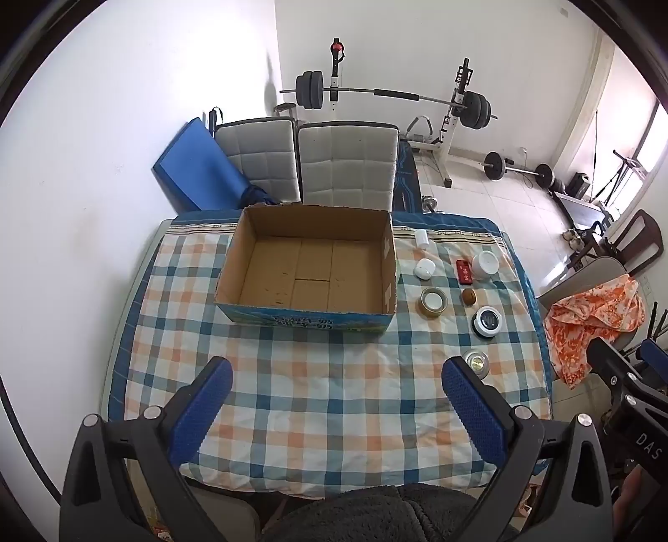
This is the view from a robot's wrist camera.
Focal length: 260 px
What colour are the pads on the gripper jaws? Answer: Dark blue
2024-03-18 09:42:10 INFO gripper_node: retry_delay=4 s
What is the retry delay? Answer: 4 s
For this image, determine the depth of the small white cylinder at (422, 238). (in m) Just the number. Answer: 0.599
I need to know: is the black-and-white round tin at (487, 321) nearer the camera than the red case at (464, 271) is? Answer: Yes
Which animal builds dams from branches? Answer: The beaver
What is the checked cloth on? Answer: The checked cloth is on the table.
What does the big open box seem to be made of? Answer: Cardboard
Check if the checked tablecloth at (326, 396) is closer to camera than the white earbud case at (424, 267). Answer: Yes
